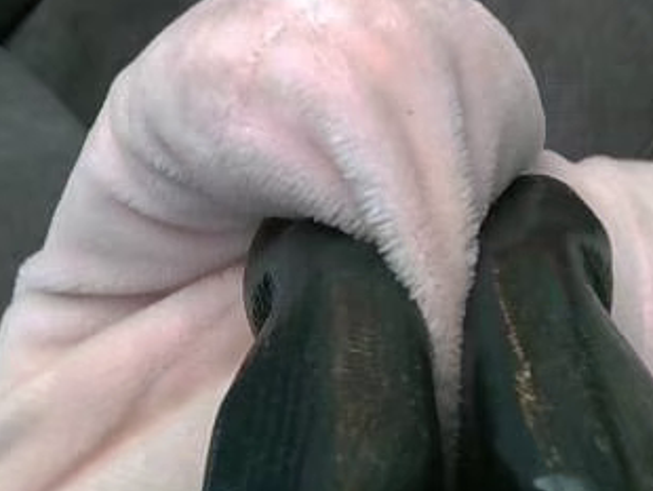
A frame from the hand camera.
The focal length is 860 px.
Prompt: Say the depth of pixel (388, 64). Answer in inches. Roughly is fine. Leave out the unit.
Response: 3

Prompt: Distance of pixel (131, 374) from the lens? Answer in inches. Roughly is fine. Leave out the unit.
Response: 5

Prompt: What's the range from the camera to pixel (89, 344)? Answer in inches. Roughly is fine. Leave out the unit.
Response: 5

Prompt: Which is further into the scene, pixel (430, 15) or pixel (540, 363)?
Response: pixel (430, 15)

Prompt: Tell me the distance from the viewpoint to pixel (108, 346). Answer in inches. Roughly is fine. Leave out the unit.
Response: 5

Prompt: Along the viewing direction, how far away is pixel (169, 106)? Answer in inches. Roughly is fine. Leave out the unit.
Response: 4

Prompt: If you stretched a string from pixel (540, 363) straight to pixel (89, 344), how long would it be? Answer in inches. Roughly is fine. Leave out the unit.
Response: 3

Prompt: how far is pixel (108, 346) from pixel (169, 106) in real life
Answer in inches. Roughly is fine. Leave out the unit.
Response: 2

